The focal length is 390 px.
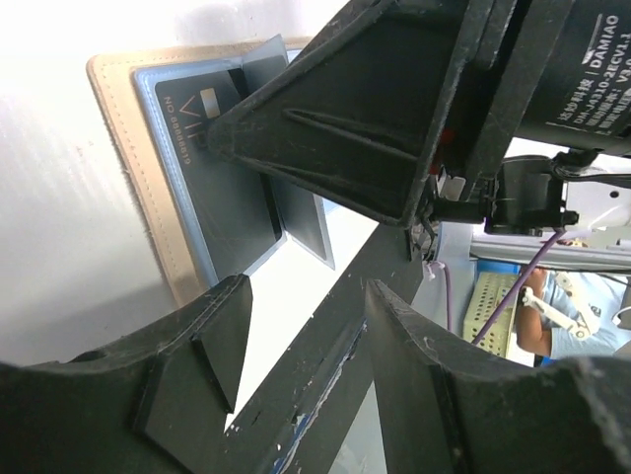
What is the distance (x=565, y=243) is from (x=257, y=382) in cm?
69.4

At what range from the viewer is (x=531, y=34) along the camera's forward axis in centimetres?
10.1

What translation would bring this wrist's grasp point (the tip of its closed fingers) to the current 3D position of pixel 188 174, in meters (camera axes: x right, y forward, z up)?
(-0.048, 0.004, 0.043)

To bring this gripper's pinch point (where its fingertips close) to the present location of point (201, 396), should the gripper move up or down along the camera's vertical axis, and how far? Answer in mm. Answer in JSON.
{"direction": "down", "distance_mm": 20}

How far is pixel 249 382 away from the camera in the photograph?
211 millimetres

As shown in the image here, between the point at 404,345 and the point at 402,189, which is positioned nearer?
the point at 404,345

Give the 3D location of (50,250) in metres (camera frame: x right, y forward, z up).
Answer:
(-0.083, 0.118, -0.003)

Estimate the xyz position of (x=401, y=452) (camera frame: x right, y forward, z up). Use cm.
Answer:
(1.7, 8.1, -4.5)

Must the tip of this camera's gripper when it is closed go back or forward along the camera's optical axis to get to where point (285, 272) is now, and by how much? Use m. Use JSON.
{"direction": "forward", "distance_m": 0.079}

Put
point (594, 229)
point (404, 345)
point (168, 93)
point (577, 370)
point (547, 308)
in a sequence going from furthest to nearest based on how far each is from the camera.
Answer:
1. point (547, 308)
2. point (594, 229)
3. point (168, 93)
4. point (404, 345)
5. point (577, 370)

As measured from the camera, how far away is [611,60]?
11.0 centimetres

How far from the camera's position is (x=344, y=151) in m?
0.132

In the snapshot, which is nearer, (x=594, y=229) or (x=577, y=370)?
(x=577, y=370)

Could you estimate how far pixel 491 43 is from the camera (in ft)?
0.320

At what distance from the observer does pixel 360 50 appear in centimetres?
11.7

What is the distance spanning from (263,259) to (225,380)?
9.9cm

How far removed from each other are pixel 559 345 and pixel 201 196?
1600 millimetres

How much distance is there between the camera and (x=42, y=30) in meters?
0.111

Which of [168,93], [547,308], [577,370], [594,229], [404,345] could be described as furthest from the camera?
[547,308]

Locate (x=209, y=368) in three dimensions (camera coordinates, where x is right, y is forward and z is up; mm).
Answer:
(-27, 94, -31)

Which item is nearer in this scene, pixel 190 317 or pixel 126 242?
pixel 190 317

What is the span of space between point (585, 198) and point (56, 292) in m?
0.413

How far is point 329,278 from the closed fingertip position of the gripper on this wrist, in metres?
0.131

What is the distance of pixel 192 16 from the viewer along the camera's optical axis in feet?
0.509

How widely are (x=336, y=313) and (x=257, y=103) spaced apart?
19.3 centimetres

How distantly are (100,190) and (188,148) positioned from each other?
0.121ft

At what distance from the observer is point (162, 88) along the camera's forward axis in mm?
139
